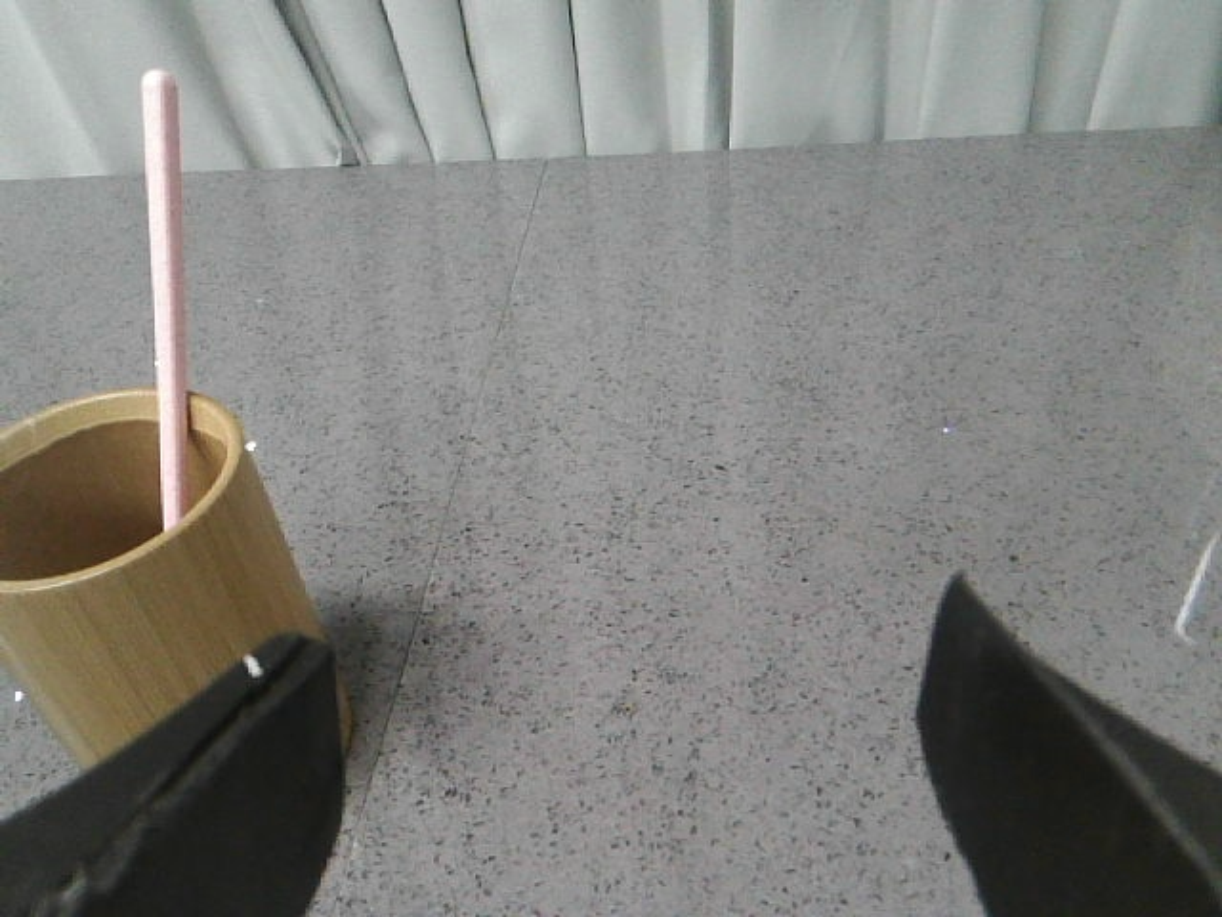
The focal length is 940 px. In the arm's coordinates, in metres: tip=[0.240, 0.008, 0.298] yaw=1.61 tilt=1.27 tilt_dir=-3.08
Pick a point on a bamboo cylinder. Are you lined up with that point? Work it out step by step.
Bamboo cylinder: at (125, 612)
Spot straight below the gripper: below the image
Gap right in the image ≈ -0.129 m
Gap up in the image ≈ 0.086 m
Image right, in the arm's axes = (cos(yaw), sin(yaw)) = (cos(1.61), sin(1.61)) = (-0.039, 0.999)
Image up, in the arm's axes = (-sin(yaw), cos(yaw)) = (-0.999, -0.039)
Move = gap right · image right + gap up · image up = -0.129 · (-0.039, 0.999) + 0.086 · (-0.999, -0.039) = (-0.081, -0.132) m
Goal = tip + move = (0.240, 0.008) + (-0.081, -0.132) = (0.159, -0.124) m
Distance to move = √((-0.081)² + (-0.132)²) = 0.155 m
Lined up (within 0.02 m)? 0.155 ≥ 0.02, so no
